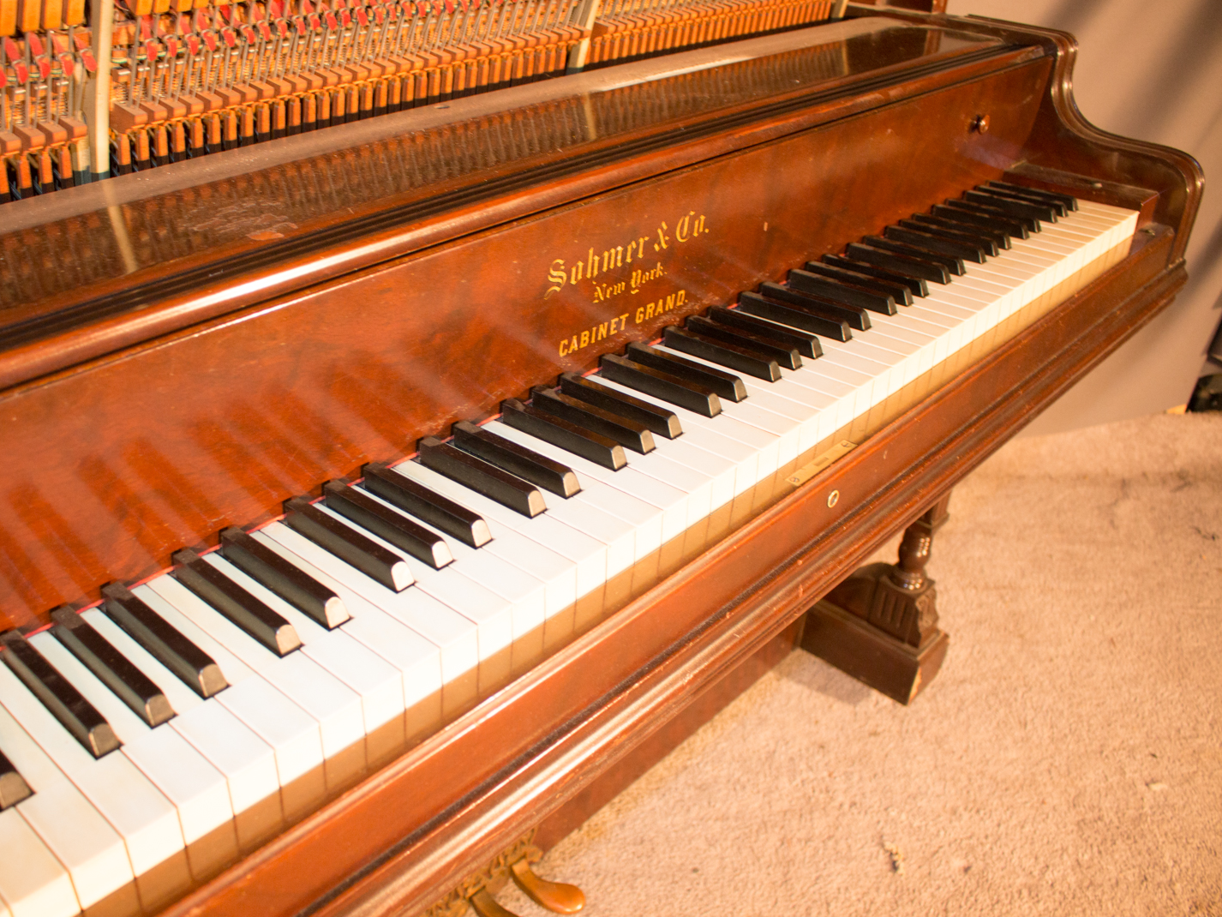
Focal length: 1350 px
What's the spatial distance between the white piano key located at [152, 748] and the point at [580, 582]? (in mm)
234 millimetres
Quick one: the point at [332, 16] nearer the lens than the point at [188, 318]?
nope
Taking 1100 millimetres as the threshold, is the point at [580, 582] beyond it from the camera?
nope
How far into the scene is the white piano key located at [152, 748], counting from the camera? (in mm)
588 millimetres
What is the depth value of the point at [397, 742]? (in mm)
640 millimetres
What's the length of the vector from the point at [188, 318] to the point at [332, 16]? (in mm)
280 millimetres
